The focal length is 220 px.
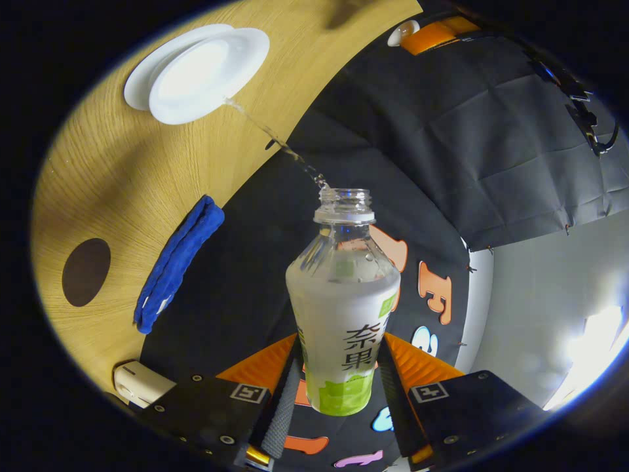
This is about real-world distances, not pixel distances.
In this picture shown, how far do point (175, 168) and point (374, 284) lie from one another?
0.730 ft

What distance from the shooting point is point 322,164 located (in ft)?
2.38

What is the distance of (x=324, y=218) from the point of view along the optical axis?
9.0 cm

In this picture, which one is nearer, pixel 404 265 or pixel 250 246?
pixel 250 246

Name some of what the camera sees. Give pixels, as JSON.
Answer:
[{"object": "water bottle", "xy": [343, 309]}]

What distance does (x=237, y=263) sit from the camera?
19.39 inches

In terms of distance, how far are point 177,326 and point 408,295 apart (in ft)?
2.47

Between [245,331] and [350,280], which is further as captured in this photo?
[245,331]

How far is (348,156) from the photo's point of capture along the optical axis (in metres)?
0.79

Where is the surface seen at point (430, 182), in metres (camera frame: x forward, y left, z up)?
(0.863, -0.545, 0.295)

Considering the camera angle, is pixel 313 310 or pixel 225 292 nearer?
pixel 313 310

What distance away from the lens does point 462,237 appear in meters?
1.11

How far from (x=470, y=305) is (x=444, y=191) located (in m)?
0.83

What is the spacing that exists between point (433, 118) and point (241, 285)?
873 millimetres

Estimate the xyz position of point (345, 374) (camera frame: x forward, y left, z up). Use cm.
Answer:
(9.4, -1.5, -8.8)

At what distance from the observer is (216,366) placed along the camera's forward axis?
0.37 metres

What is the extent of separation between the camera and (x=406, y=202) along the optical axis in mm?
873

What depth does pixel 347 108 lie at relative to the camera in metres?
0.65
